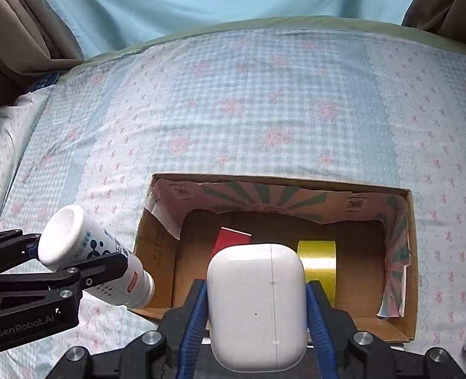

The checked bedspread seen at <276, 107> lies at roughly 45.3 cm from the camera.
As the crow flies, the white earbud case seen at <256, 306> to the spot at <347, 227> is 28.5 cm.
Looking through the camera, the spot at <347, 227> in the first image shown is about 33.6 cm away.
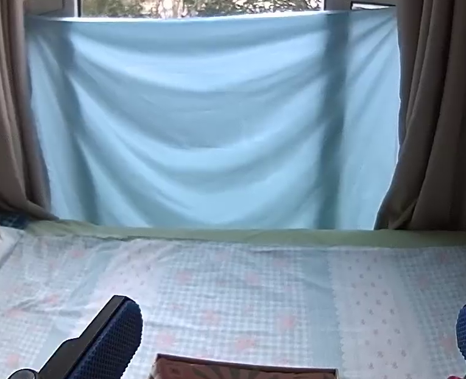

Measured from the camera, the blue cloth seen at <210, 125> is 121.5 cm away.
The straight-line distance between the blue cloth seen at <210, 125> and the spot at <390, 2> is 69.4 cm.
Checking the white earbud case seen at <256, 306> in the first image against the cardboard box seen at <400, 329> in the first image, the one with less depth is the white earbud case.
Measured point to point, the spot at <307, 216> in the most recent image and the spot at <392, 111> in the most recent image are 47.2 cm apart.
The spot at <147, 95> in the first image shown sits 56.1 cm from the camera.
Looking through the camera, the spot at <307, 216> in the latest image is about 131.2 cm away.
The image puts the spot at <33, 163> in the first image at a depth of 60.7 cm.
